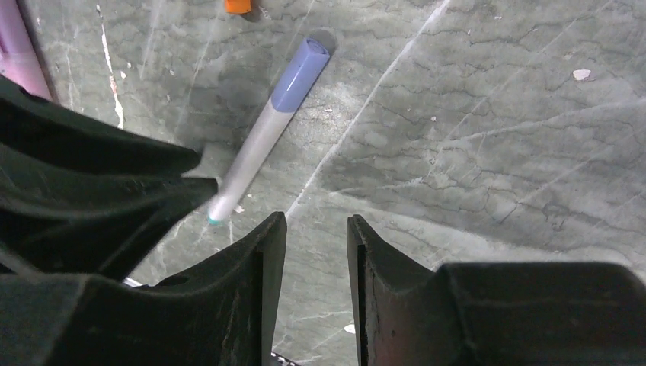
What forward advance puts the fingertips level with the pink highlighter?
(1) 3.5in
(2) 6.2in

1

How much do the fingers need to go left or right to get in line with the pink highlighter?
(1) left: 6.9in
(2) right: 6.9in

1

